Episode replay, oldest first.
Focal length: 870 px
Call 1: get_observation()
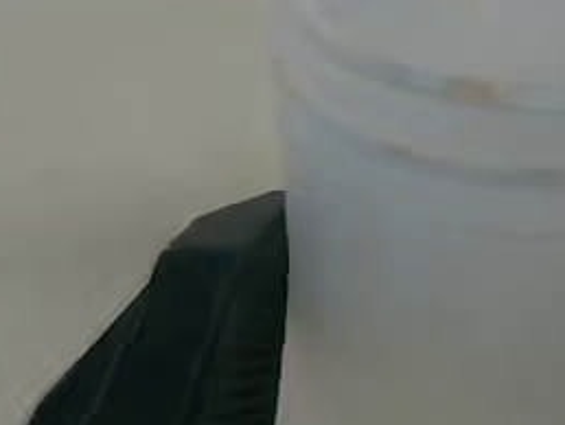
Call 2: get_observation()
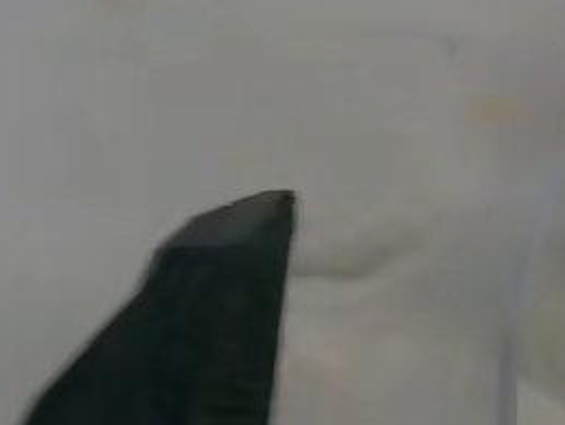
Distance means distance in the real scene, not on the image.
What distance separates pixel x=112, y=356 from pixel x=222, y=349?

0.009 m

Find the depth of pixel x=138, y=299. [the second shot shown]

0.076 m

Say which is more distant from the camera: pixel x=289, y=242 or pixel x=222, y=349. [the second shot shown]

pixel x=289, y=242

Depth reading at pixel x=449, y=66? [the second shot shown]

0.162 m

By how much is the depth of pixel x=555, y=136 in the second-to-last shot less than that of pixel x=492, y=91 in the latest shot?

0.088 m

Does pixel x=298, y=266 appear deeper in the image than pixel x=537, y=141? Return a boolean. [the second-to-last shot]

true

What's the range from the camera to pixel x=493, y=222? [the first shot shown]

0.073 m

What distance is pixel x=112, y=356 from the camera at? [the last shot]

0.071 m

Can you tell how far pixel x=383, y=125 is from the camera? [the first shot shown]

0.073 m

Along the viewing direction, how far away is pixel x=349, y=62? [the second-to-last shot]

0.073 m

